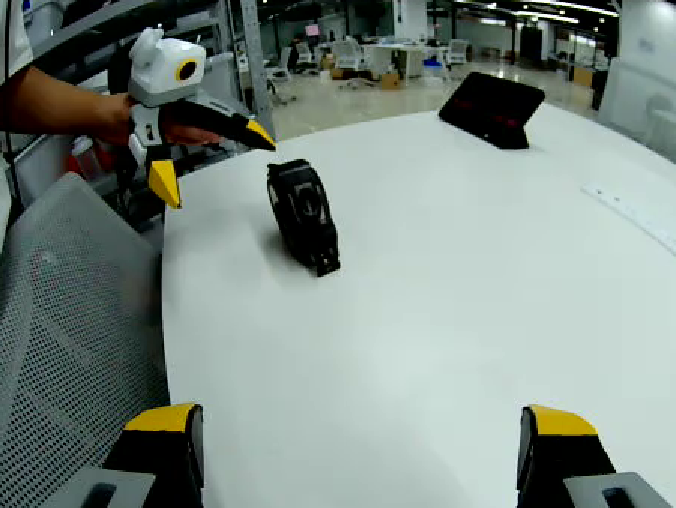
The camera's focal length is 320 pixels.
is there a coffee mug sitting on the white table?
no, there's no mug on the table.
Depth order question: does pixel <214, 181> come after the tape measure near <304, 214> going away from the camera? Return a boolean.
True
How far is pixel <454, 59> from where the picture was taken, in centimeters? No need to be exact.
403
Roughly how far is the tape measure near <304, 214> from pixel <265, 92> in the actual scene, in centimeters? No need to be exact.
80
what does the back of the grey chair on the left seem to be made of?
perforated plastic or mesh
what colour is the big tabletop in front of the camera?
the tabletop is white.
